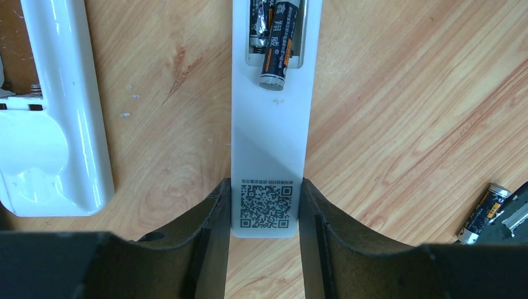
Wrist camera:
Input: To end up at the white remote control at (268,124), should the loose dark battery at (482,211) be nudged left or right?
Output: left
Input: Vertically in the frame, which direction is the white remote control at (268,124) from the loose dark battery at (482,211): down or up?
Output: up
